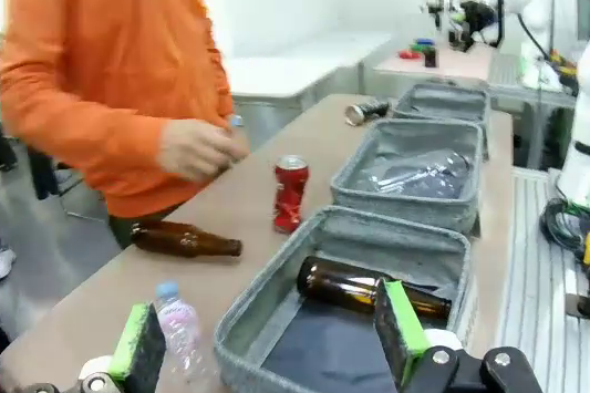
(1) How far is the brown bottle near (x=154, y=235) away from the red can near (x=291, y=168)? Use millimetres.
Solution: 246
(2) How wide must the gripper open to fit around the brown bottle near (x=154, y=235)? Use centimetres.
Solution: 4.9
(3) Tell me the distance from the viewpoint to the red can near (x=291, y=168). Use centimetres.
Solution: 60.4
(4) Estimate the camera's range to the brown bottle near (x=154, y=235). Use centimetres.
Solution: 64.4
